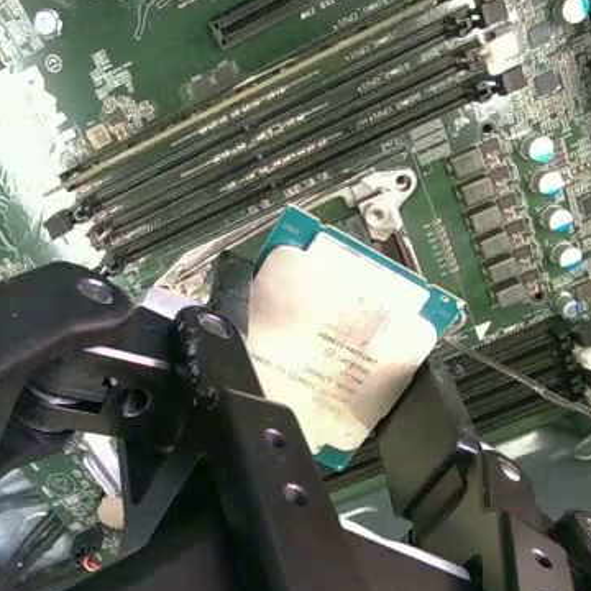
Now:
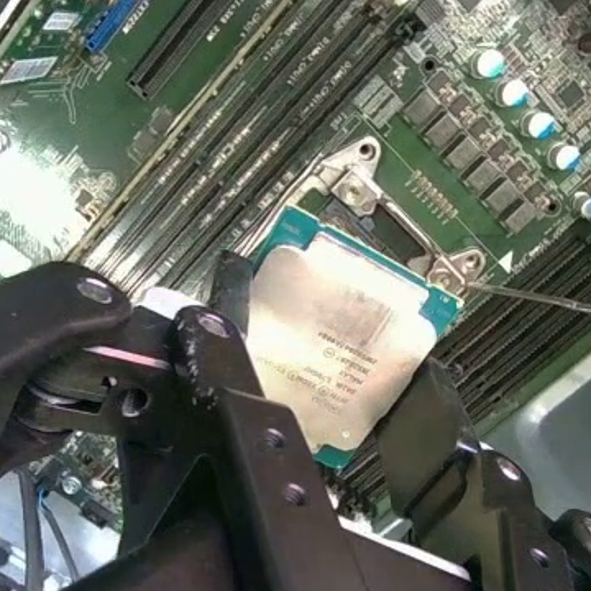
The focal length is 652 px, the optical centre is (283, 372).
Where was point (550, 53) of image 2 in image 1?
[590, 161]
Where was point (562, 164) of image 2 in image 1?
[563, 262]
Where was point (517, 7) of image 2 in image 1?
[579, 110]
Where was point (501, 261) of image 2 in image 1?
[477, 328]
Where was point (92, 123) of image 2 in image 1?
[155, 47]
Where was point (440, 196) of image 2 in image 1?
[449, 249]
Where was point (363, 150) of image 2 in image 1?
[400, 180]
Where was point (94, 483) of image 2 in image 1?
hidden
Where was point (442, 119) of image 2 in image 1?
[481, 180]
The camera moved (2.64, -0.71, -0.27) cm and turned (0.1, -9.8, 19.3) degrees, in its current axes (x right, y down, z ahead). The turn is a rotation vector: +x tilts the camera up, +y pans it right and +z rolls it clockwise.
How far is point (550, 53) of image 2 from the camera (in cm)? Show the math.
In image 1: (590, 161)
Lens distortion: small
With the camera's turn undone = (590, 161) rotated by (-0.1, 9.8, -19.3) degrees = (638, 26)
Shift in x = 638 - 550 = 88 px
Pixels from centre = 638 - 283 = 355 px
Depth = (focal length * move right - pixels from centre * move ahead) / shift = (652 * 2.64 - 355 * (-0.27)) / 88 = (1721.28 - (-95.85)) / 88 = 1817.13 / 88 = 20.6 cm
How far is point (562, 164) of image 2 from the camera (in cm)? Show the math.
In image 1: (563, 262)
Lens distortion: small
With the camera's turn undone = (563, 262) rotated by (-0.1, 9.8, -19.3) degrees = (646, 140)
Shift in x = 646 - 562 = 84 px
Pixels from centre = 646 - 283 = 363 px
Depth = (focal length * move right - pixels from centre * move ahead) / shift = (652 * 2.64 - 363 * (-0.27)) / 84 = (1721.28 - (-98.01)) / 84 = 1819.29 / 84 = 21.7 cm
